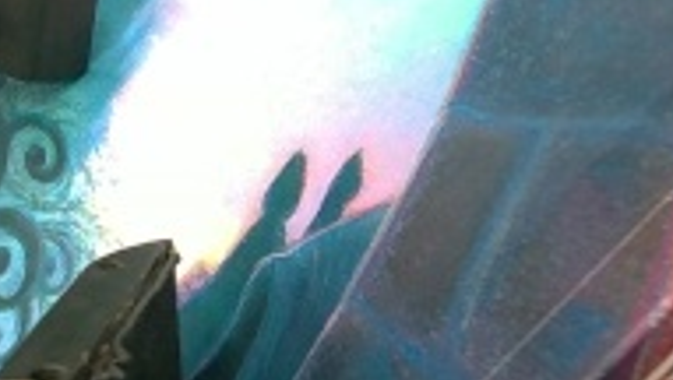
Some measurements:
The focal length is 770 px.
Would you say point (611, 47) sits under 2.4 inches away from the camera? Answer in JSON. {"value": false}
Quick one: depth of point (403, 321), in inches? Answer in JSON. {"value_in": 3.2}
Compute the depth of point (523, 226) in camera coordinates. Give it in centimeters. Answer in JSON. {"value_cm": 7.9}
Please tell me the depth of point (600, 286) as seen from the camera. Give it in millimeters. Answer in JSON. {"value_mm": 71}
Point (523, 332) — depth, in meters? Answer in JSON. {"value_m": 0.073}
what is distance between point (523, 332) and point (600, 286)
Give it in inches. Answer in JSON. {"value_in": 0.3}
